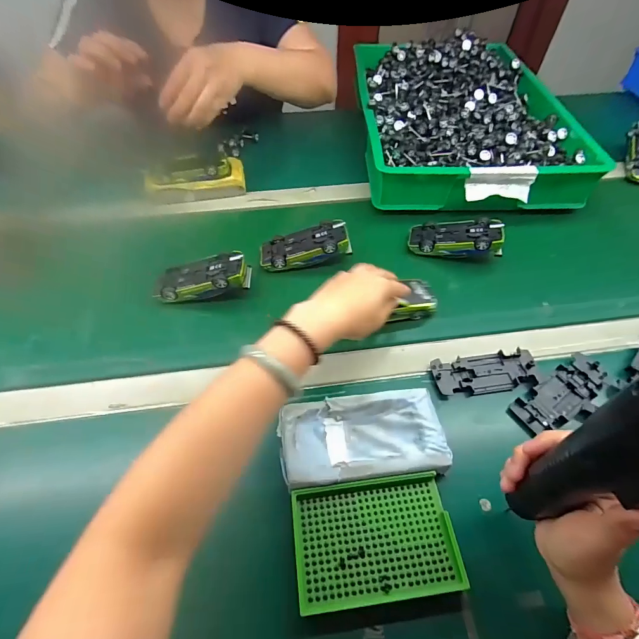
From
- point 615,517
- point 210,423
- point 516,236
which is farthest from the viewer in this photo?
point 516,236

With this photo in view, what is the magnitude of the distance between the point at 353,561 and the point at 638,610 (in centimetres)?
19.8

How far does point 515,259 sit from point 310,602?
51.1 cm

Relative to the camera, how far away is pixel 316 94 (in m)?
0.632

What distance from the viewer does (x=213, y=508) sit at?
266 mm

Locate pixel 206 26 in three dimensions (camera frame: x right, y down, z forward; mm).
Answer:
(-211, -549, 674)

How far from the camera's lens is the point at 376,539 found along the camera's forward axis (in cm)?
31.7

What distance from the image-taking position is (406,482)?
0.343 m

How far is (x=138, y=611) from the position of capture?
0.195 metres

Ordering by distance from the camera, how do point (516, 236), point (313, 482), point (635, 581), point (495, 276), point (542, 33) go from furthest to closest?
point (542, 33)
point (516, 236)
point (495, 276)
point (635, 581)
point (313, 482)

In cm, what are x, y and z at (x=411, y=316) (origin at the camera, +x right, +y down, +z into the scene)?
(12.0, -0.4, 47.1)

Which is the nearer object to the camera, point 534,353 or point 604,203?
point 534,353

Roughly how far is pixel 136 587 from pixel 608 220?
79.2cm

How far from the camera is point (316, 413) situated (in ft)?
1.209

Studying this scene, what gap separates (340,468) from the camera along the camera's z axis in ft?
1.112

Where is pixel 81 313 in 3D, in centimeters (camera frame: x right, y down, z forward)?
(-33.6, -0.8, 50.6)

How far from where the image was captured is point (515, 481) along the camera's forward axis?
0.277 meters

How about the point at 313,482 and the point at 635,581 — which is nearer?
the point at 313,482

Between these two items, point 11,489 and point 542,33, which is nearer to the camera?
point 11,489

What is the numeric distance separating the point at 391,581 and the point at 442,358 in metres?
0.234

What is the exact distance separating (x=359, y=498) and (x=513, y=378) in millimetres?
226

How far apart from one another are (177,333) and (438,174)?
0.453 metres

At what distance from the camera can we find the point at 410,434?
363 millimetres
